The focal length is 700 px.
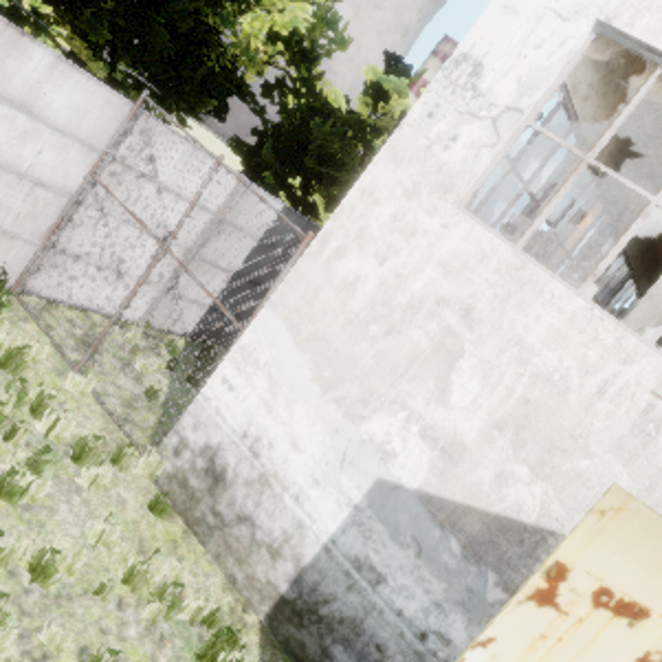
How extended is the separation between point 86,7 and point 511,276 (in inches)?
293

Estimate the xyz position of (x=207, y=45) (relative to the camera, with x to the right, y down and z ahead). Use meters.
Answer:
(-2.49, -5.91, 15.09)

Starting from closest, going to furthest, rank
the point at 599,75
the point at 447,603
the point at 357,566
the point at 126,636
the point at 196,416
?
the point at 126,636, the point at 447,603, the point at 357,566, the point at 196,416, the point at 599,75

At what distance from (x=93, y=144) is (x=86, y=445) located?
17.0 ft

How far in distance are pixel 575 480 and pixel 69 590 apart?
5216 millimetres

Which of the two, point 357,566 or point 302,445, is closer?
point 357,566

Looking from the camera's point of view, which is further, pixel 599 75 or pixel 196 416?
pixel 599 75

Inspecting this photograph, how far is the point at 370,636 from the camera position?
25.8 feet

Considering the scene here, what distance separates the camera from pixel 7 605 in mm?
6415

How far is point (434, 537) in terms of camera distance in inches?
304

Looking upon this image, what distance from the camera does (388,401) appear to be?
27.3 feet

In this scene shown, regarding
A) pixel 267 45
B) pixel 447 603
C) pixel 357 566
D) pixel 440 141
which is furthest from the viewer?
pixel 267 45

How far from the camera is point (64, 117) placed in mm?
11047

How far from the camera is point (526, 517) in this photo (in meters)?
7.29

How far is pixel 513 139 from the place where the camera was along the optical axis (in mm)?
8363

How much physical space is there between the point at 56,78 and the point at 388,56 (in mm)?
10274

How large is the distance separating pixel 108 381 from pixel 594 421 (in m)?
7.78

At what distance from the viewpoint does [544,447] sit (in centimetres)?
734

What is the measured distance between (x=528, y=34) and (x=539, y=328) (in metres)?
3.58

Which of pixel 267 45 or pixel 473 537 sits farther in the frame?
pixel 267 45

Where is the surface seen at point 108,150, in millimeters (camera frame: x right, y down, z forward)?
(-3533, -2883, 11773)

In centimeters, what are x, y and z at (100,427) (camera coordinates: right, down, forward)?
(-323, 140, 1019)

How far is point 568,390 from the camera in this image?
24.1 feet
